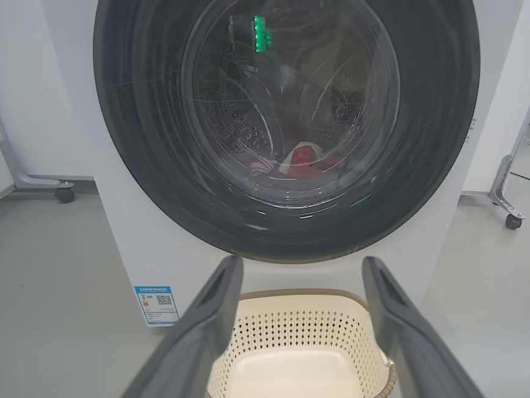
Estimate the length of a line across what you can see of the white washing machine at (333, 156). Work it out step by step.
Actual span: about 53.3 cm
Opposite edges: (89, 156), (471, 156)
Span in the image = 471 - 89 = 382 px
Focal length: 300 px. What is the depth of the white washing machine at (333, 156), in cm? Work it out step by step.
Distance from the camera = focal length * actual span / span in the image = 300 * 53.3 / 382 = 41.9 cm
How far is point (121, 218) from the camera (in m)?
0.44
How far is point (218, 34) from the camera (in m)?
0.36
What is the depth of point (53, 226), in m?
0.87
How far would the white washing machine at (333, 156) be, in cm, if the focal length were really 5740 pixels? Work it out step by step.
Distance from the camera = focal length * actual span / span in the image = 5740 * 53.3 / 382 = 800.9 cm
